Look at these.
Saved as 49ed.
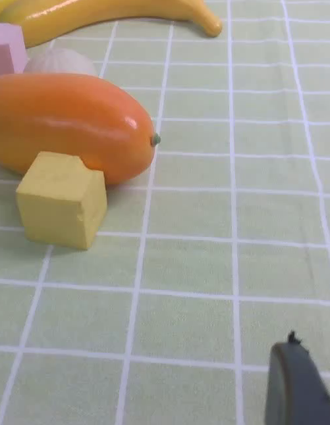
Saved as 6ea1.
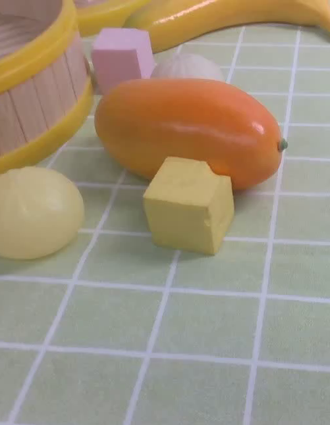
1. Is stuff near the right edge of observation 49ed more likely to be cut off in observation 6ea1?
yes
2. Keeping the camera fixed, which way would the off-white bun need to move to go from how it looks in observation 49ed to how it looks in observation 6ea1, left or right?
right
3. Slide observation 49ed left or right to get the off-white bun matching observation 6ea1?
right
